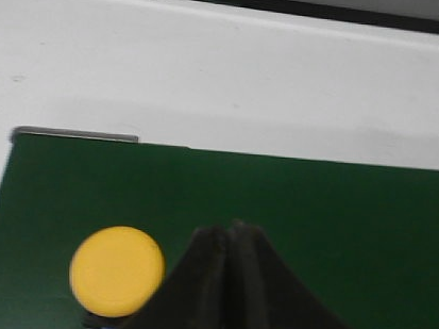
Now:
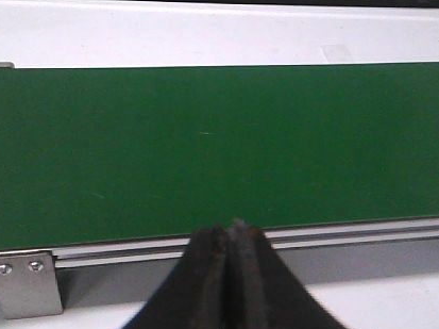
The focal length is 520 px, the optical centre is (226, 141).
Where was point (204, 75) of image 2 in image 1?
[345, 177]
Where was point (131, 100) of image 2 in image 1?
[263, 206]
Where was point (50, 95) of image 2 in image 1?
[178, 188]
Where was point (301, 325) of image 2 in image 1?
on the gripper
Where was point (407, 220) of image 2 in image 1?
out of view
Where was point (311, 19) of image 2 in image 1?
out of view
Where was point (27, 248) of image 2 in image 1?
out of view
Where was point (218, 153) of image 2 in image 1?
[353, 299]
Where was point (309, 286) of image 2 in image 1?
out of view
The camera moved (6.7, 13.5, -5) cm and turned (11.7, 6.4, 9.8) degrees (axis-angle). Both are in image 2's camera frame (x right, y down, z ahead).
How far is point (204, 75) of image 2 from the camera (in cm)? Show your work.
Same point in image 1: (345, 177)
Lens distortion: small
Without the rotation = (345, 177) rotated by (-11.7, -6.4, -9.8) degrees = (302, 268)
Parallax in y = 268 - 75 = 193 px
Pixels from centre = 268 - 141 = 127 px
Depth = (focal length * move down - pixels from centre * move ahead) / parallax = (520 * 13.5 - 127 * (-5)) / 193 = (7020 - (-635)) / 193 = 7655 / 193 = 39.7 cm
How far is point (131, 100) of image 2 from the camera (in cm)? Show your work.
Same point in image 1: (263, 206)
Lens distortion: small
Without the rotation = (263, 206) rotated by (-11.7, -6.4, -9.8) degrees = (226, 315)
Parallax in y = 315 - 100 = 215 px
Pixels from centre = 315 - 141 = 174 px
Depth = (focal length * move down - pixels from centre * move ahead) / parallax = (520 * 13.5 - 174 * (-5)) / 215 = (7020 - (-870)) / 215 = 7890 / 215 = 36.7 cm
